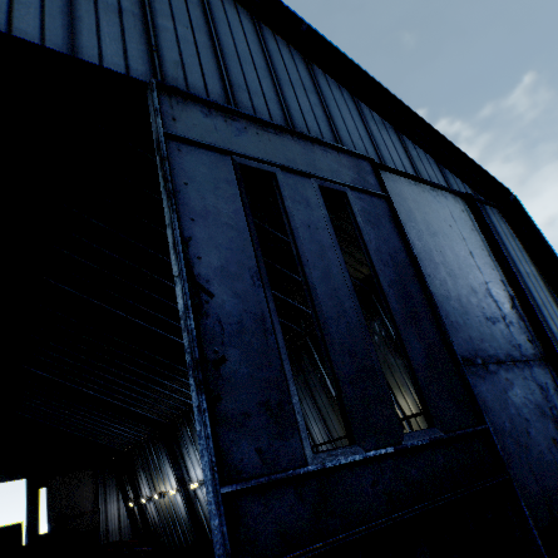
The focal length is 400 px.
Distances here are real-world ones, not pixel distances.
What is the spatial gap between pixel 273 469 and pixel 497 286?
294 inches

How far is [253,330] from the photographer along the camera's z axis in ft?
15.2

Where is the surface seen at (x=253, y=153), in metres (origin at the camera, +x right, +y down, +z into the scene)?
(-0.40, -1.95, 6.38)

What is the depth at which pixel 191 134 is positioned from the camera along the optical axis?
19.0 feet

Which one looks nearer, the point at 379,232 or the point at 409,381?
the point at 379,232

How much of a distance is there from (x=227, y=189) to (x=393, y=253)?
10.6 feet

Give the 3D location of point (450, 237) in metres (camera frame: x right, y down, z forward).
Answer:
(3.80, -0.90, 9.15)

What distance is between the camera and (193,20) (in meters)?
7.72

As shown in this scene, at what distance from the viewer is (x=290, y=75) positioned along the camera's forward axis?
8785 mm

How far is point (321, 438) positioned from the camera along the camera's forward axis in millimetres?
18973

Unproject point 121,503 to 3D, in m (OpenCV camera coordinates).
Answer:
(-17.52, 24.88, 42.40)

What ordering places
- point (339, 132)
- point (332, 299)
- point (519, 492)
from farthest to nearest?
point (339, 132) → point (519, 492) → point (332, 299)

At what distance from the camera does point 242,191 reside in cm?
577

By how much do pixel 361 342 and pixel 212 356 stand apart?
2312 mm

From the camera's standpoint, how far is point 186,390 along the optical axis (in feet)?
86.4

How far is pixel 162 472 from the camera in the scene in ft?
113

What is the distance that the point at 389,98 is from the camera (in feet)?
34.8

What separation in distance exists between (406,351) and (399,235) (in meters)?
2.52

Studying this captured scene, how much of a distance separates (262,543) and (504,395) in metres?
5.55

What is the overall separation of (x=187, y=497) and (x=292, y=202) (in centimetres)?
3139

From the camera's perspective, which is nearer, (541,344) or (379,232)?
(379,232)

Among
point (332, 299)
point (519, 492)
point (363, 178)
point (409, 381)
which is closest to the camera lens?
point (332, 299)

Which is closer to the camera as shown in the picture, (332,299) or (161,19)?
(332,299)
